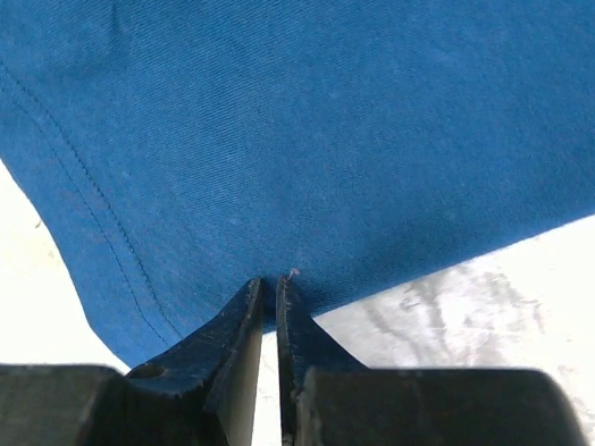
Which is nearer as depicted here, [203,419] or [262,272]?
[203,419]

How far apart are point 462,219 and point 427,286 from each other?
0.025 m

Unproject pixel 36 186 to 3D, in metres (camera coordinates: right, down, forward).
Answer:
(-0.090, -0.013, 0.150)

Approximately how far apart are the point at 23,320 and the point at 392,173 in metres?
0.162

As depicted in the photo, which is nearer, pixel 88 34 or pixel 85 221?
pixel 88 34

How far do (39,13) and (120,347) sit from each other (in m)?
0.115

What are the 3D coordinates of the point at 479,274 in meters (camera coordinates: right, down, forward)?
(0.055, 0.015, 0.136)

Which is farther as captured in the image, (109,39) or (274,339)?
(274,339)

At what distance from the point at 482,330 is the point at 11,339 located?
7.47 inches

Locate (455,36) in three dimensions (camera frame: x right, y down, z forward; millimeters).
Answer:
(39, -46, 112)

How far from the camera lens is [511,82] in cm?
11.4

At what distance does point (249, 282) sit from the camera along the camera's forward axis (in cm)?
14.2

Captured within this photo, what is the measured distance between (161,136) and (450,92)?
0.084m

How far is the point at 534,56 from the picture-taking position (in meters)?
0.110

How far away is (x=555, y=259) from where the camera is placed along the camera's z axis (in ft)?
0.426

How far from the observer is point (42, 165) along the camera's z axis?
14.7cm

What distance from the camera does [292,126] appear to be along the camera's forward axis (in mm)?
128

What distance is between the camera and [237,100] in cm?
12.9

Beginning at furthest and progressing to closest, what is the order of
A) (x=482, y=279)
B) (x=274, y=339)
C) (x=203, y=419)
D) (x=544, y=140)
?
1. (x=274, y=339)
2. (x=482, y=279)
3. (x=544, y=140)
4. (x=203, y=419)

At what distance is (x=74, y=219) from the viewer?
0.152 metres

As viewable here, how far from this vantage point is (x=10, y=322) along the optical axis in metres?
0.184

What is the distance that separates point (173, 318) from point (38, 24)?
102 mm

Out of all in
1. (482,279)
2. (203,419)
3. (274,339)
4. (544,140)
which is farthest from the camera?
(274,339)
